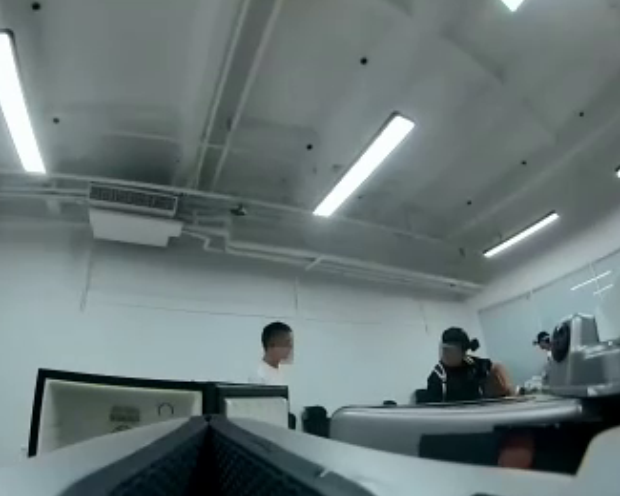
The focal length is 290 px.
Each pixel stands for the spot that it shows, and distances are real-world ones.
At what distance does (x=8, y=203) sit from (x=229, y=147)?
8.803 feet

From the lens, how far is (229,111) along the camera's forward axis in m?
2.416

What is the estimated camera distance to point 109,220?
7.594 ft

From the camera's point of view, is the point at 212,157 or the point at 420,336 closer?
the point at 212,157

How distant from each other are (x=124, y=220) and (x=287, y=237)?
190.1cm

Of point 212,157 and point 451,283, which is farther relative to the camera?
point 451,283

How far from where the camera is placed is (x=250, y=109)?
99.30 inches

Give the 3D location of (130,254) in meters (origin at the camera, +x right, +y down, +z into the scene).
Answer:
(-1.957, 0.041, 2.765)

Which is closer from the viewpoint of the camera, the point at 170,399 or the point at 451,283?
the point at 170,399

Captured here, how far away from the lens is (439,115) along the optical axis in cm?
299.6

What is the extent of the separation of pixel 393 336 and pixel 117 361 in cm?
368.8

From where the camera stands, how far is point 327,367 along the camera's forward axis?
349.3 centimetres

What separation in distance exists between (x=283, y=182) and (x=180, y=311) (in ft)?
6.319

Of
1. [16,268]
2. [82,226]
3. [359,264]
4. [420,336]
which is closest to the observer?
[16,268]

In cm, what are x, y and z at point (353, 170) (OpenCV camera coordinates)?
(36.7, -62.2, 244.3)

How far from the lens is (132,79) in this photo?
1.816 meters

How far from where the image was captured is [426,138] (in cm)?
325.9

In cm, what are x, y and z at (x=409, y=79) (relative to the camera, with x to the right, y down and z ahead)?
(96.9, -150.1, 258.1)

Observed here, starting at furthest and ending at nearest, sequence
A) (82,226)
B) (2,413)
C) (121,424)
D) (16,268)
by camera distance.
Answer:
(82,226) > (16,268) > (2,413) > (121,424)

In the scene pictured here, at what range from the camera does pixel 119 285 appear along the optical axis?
8.388 feet

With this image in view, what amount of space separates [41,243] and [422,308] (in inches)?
217.48

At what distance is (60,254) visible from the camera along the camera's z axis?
2309 millimetres

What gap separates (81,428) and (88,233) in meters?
2.877
